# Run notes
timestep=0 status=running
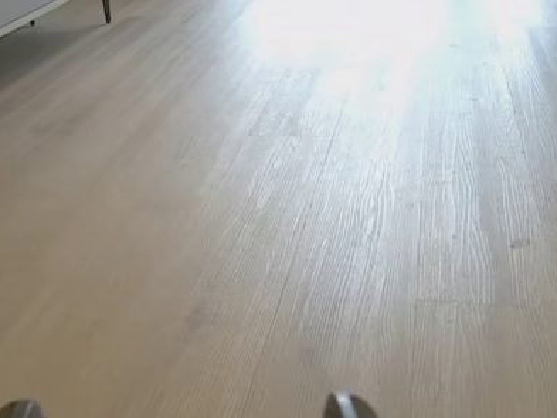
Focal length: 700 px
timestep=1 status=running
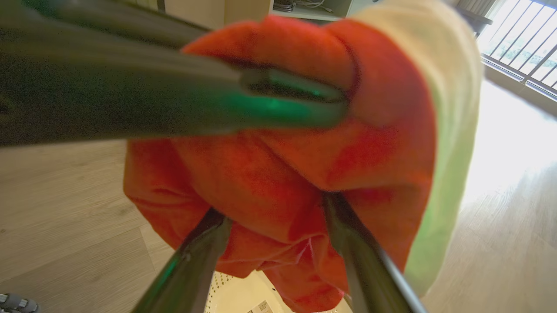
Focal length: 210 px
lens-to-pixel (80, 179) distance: 0.6 meters
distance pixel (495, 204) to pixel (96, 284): 1.5 meters
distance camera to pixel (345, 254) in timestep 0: 1.1 meters
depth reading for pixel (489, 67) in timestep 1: 2.5 meters
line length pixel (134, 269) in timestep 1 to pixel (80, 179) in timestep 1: 0.3 meters
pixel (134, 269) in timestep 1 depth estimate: 0.5 meters
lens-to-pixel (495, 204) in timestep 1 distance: 1.0 meters
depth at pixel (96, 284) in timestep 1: 0.4 meters
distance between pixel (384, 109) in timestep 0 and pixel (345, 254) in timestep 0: 0.7 meters
